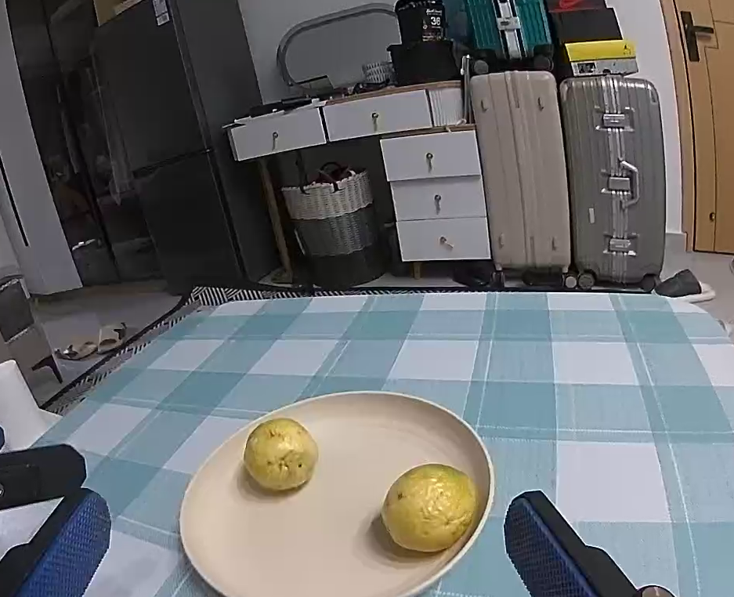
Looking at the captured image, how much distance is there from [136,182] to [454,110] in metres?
1.620

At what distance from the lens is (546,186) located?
163.1 cm

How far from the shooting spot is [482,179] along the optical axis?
5.608 ft

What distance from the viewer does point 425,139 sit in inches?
67.33

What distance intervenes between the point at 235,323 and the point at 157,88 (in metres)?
1.843

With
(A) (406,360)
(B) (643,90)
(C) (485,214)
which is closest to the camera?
(A) (406,360)

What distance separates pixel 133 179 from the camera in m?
2.317

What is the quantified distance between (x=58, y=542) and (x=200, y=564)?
8.22 inches

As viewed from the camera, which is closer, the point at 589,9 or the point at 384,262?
the point at 589,9

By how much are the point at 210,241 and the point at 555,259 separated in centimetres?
151.7

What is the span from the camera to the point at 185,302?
2.145m

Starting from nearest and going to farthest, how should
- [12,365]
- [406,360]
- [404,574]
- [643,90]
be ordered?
[404,574] → [406,360] → [12,365] → [643,90]

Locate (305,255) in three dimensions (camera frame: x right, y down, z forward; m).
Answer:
(-0.271, -0.195, 2.125)

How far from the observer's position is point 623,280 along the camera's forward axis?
5.371 ft

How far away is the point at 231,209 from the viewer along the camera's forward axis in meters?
2.084

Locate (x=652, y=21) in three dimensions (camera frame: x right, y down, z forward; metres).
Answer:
(1.282, -1.255, 1.586)

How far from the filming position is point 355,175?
1.928 m

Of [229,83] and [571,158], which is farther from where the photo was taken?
[229,83]

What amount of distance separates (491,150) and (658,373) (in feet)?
4.585

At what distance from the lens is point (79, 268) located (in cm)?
283.0

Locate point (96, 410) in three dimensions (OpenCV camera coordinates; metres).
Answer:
(-0.306, 0.122, 0.474)

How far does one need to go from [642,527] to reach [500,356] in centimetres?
24.0
